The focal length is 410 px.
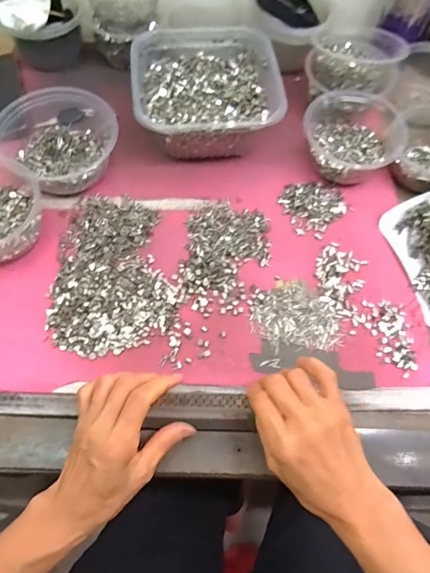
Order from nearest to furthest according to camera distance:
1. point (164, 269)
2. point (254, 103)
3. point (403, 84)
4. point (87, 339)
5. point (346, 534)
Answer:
point (346, 534), point (87, 339), point (164, 269), point (254, 103), point (403, 84)

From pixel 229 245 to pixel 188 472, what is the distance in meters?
0.237

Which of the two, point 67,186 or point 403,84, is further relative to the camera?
point 403,84

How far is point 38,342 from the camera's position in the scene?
406mm

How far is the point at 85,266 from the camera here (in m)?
0.441

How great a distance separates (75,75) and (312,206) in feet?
1.322

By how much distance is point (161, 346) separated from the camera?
412mm

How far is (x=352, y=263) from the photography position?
46.1 cm

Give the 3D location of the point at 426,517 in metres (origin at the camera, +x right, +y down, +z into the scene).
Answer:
(0.524, 0.574, 1.014)

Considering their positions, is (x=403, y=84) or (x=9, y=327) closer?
(x=9, y=327)

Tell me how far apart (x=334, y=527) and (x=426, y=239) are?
0.327 metres

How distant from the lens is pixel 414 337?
42.4 cm

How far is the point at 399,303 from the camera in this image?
442mm

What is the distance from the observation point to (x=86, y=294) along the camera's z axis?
41.8 cm

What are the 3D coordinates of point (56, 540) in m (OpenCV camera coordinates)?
(-0.124, 0.198, 0.319)

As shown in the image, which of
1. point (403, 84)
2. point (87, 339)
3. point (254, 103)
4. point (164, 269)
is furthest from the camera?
point (403, 84)

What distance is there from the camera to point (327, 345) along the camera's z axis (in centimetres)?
41.9

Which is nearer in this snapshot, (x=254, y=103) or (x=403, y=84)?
(x=254, y=103)

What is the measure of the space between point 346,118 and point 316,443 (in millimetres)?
415

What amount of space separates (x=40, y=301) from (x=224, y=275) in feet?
0.640

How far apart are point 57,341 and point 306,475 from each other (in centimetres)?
26.2

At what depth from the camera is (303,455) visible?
0.306 m

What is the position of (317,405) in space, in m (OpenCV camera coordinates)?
(0.081, 0.094, 0.322)
